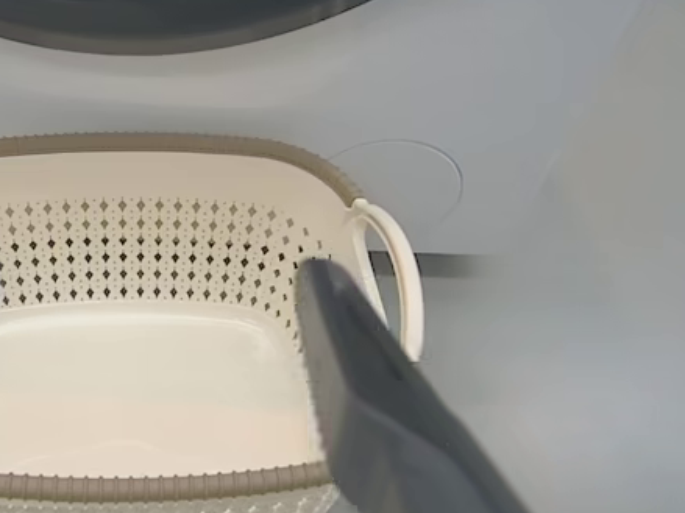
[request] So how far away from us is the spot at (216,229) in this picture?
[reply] about 50.4cm
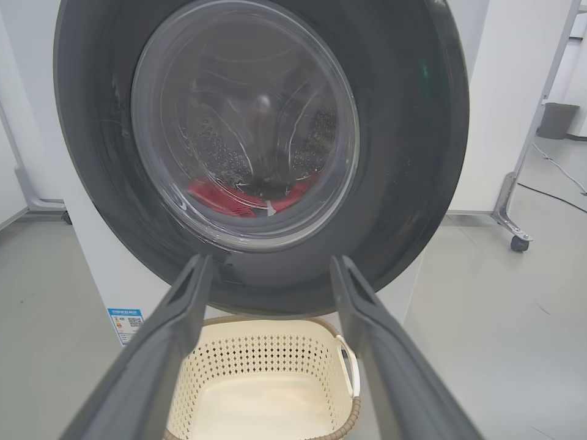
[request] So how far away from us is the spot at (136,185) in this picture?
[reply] about 42.7cm
